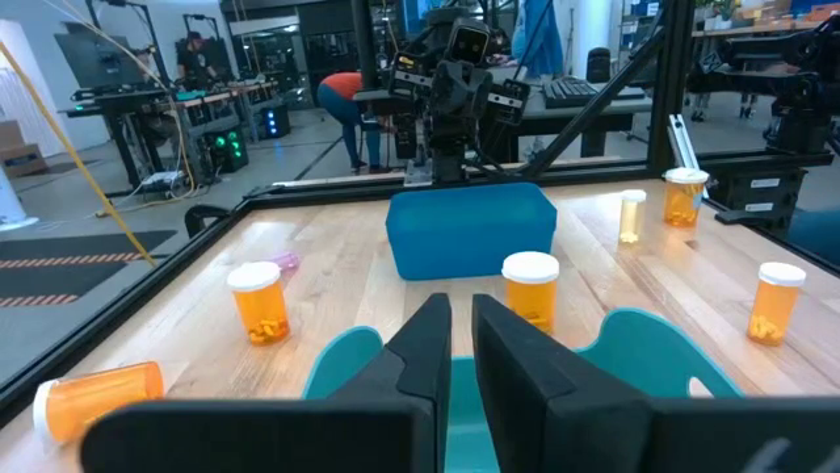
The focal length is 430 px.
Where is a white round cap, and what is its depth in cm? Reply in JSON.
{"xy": [532, 267], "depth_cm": 34.2}
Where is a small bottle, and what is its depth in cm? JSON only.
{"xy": [634, 196], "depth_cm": 48.4}
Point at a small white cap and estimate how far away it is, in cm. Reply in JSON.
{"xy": [777, 273], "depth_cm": 30.8}
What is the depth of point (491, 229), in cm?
43.9
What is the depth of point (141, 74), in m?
3.810
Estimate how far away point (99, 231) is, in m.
3.321
